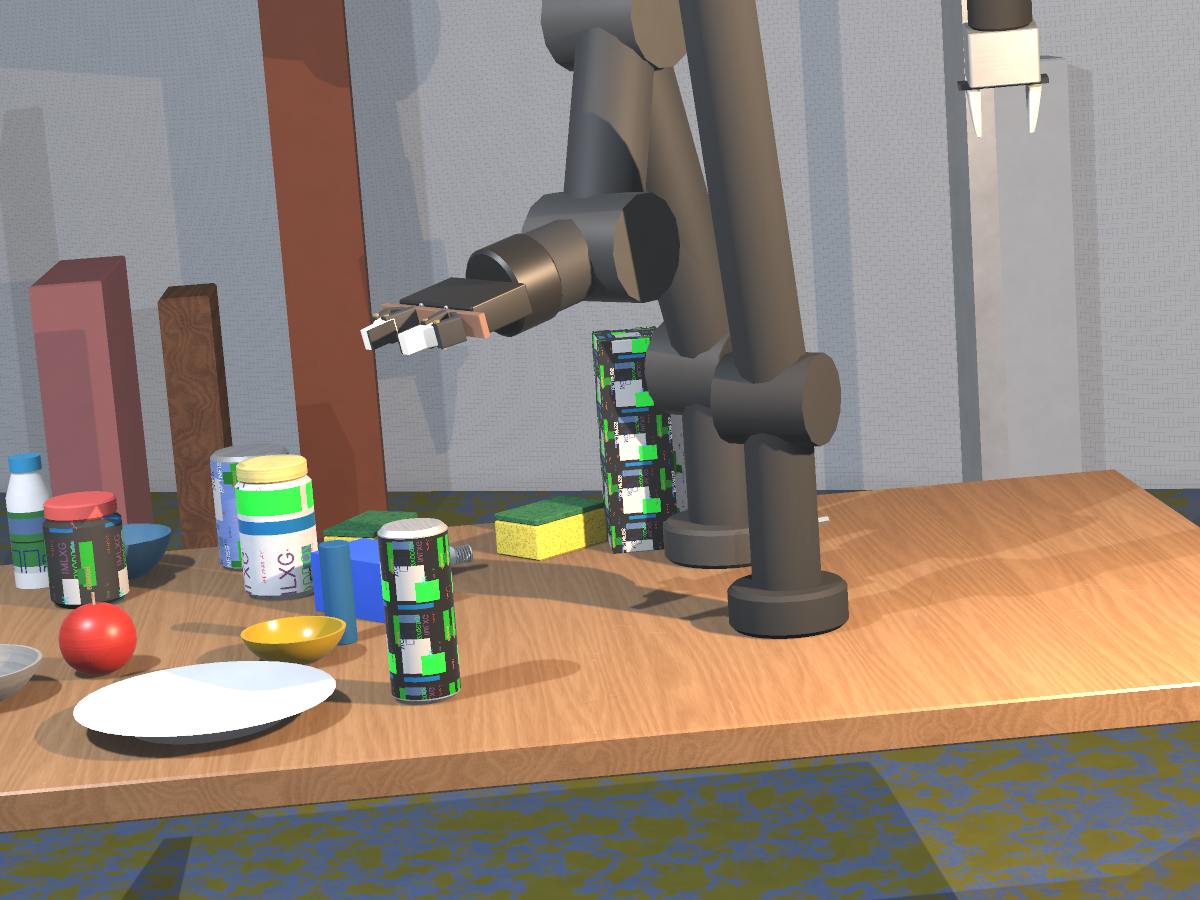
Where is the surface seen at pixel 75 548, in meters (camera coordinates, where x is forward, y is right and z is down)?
(2.294, -0.469, 0.088)

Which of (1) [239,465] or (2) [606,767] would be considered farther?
(1) [239,465]

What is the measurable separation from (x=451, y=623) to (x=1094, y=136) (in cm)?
364.4

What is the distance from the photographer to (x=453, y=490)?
5.913 m

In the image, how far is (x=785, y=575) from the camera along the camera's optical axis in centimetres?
205.0

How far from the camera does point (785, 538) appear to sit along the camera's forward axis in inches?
80.47

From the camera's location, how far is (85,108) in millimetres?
6006

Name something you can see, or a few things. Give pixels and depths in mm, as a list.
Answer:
- jar (276, 526): 2272 mm
- box (632, 443): 2358 mm

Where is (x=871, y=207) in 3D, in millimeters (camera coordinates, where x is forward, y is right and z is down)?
(5480, 580, -518)

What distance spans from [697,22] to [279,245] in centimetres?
408.5

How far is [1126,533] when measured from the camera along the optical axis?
231.3 cm

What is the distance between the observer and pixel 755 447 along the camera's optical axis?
80.27 inches

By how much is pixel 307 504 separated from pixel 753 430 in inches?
18.26

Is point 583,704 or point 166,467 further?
point 166,467

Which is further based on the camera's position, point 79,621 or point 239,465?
point 239,465

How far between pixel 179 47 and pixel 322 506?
136.2 centimetres

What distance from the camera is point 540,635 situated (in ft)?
6.912

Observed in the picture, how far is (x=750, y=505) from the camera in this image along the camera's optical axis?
6.751ft
